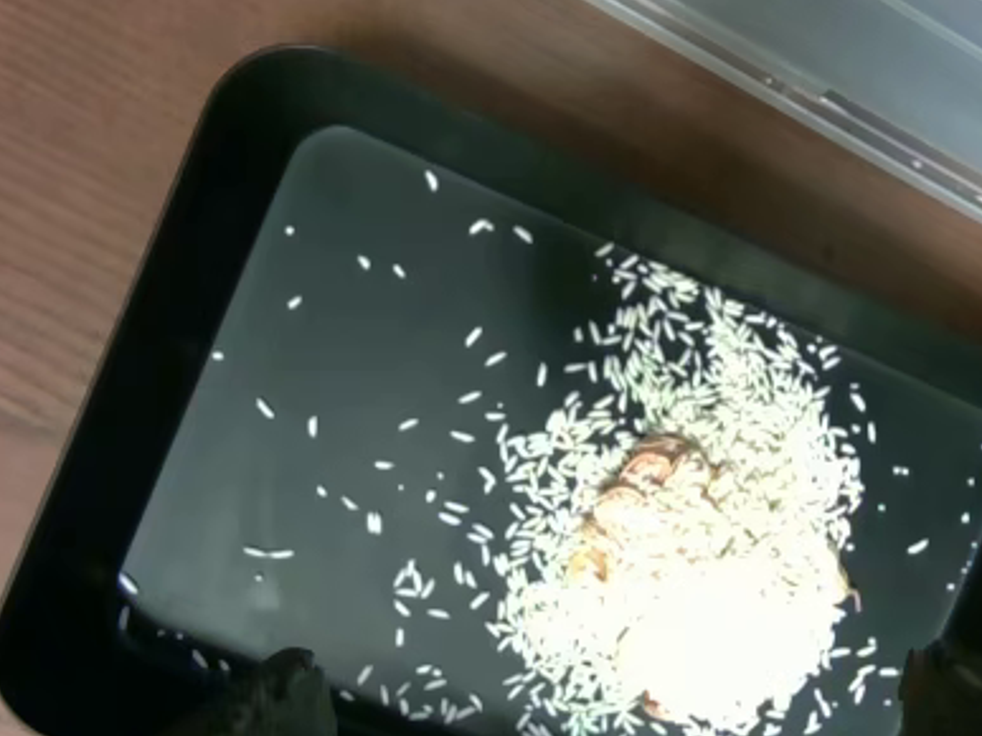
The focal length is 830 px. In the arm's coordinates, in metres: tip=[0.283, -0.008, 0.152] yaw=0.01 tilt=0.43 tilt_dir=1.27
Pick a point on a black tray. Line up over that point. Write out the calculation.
Black tray: pixel (110, 666)
Where the gripper would land: (532, 484)
Offset right in the picture ≈ -0.123 m
Offset up in the picture ≈ -0.052 m
Picture right, in the arm's axes = (cos(yaw), sin(yaw)) = (cos(0.01), sin(0.01)) = (1.000, 0.010)
Picture up, in the arm's axes = (-sin(yaw), cos(yaw)) = (-0.010, 1.000)
Move = offset right × picture right + offset up × picture up = -0.123 × (1.000, 0.010) + (-0.052) × (-0.010, 1.000) = (-0.122, -0.053) m
Goal = tip + move = (0.283, -0.008) + (-0.122, -0.053) = (0.161, -0.061) m
Length of the move = √((-0.122)² + (-0.053)²) = 0.133 m
Lined up before the move (within 0.02 m)? 0.133 ≥ 0.02, so no
